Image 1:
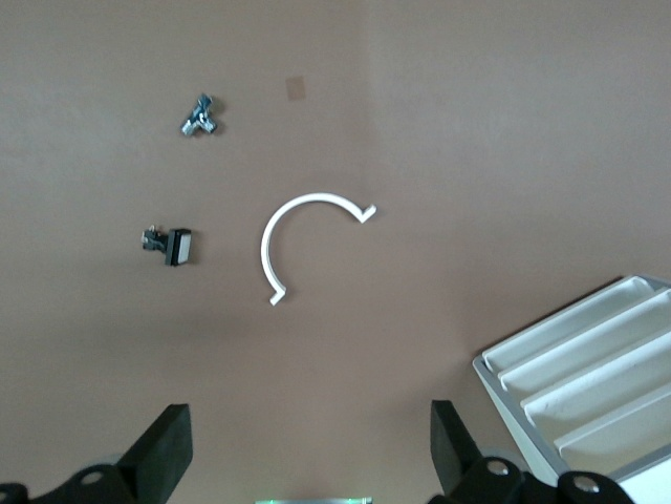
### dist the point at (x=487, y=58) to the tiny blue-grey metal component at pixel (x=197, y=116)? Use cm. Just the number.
39.3

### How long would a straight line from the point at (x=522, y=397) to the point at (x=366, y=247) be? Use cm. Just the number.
28.1

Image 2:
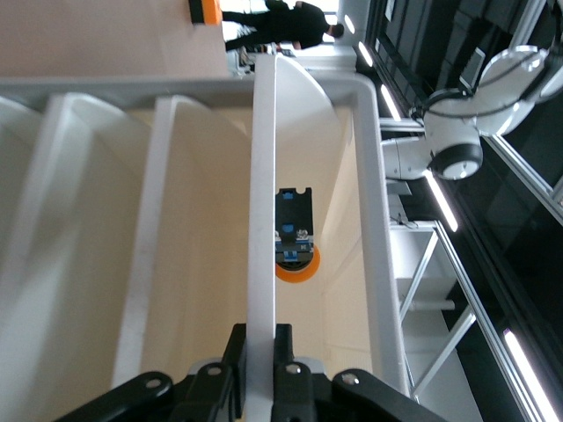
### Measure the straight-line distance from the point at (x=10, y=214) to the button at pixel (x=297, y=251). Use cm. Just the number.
18.6

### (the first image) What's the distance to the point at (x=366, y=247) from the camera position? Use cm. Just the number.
58.3

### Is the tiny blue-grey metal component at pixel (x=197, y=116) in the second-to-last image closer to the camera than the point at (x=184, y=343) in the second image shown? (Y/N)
N

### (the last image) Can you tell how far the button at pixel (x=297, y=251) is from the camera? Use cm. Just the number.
24.6

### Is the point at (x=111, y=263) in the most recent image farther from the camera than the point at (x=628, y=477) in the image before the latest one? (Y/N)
N

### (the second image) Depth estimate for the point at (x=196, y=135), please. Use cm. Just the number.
24.6

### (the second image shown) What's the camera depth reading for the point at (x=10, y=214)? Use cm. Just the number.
21.0

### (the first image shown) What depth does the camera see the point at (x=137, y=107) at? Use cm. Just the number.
53.8

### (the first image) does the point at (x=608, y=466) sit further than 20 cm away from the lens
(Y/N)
Y

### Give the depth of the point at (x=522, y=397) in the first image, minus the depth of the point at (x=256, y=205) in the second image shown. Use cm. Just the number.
35.0

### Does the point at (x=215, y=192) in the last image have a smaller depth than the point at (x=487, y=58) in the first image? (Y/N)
Y

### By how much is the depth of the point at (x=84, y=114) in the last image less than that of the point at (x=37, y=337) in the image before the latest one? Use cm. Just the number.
36.4

